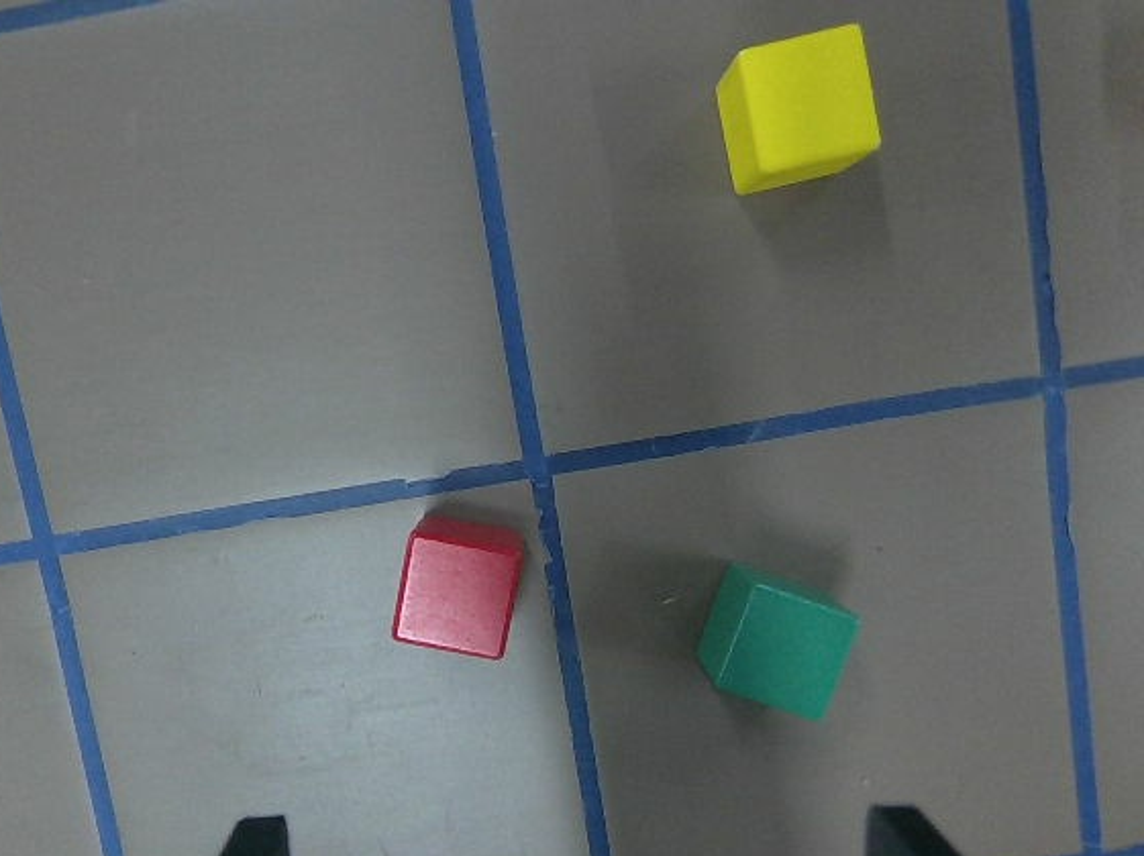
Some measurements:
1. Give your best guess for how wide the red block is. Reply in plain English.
A grasp on the red block requires a jaw opening of about 0.048 meters.
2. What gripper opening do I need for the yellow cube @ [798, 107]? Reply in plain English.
Measured across, the yellow cube @ [798, 107] comes to 0.061 meters.
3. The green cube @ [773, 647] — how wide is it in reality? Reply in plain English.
The green cube @ [773, 647] is approximately 0.060 meters in width.
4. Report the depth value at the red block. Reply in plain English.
Looking through the camera, the red block is about 0.397 meters away.
